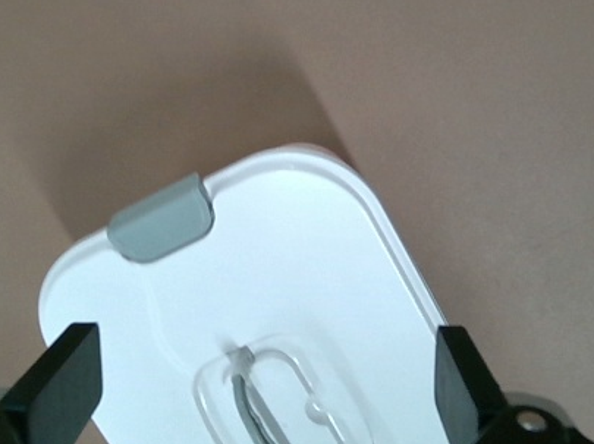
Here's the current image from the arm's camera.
In which lateral direction, left or right, does the lid at pixel (258, 299) sit relative to the gripper?
left
